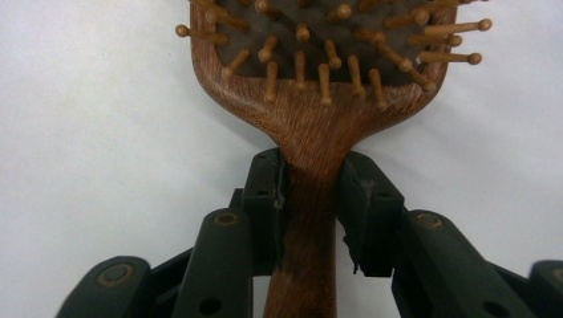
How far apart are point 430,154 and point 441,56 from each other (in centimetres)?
4.6

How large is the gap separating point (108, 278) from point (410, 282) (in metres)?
0.06

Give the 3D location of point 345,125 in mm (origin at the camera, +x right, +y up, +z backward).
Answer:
(18, 9, -80)

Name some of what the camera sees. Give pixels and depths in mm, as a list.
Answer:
- brown wooden paddle hairbrush (312, 100): 78 mm

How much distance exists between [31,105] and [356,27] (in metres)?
0.11

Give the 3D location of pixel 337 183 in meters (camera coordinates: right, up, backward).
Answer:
(0.017, -0.007, -0.085)

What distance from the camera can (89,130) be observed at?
10.3 cm

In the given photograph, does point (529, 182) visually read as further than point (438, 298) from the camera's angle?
Yes

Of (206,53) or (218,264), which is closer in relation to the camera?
(218,264)

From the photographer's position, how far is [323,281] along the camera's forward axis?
8.4 centimetres

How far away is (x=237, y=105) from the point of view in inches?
3.11

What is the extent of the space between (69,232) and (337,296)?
0.345 ft

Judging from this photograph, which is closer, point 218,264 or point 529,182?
point 218,264

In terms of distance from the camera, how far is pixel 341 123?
8.0 centimetres

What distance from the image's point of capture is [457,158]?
0.356 ft

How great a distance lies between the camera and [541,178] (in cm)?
11.0

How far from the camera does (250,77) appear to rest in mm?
78

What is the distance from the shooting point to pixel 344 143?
0.08 metres
